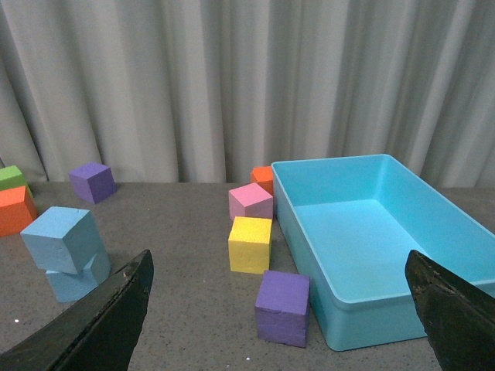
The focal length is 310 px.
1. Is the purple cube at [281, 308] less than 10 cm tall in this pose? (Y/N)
Y.
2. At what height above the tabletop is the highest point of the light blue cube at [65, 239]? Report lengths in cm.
12.1 cm.
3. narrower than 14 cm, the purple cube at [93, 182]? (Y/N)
Y.
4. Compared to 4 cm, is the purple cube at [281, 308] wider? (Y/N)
Y.
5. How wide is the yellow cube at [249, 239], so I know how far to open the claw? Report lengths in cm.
6.0 cm.
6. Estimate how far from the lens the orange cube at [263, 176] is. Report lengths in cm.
61.3 cm.
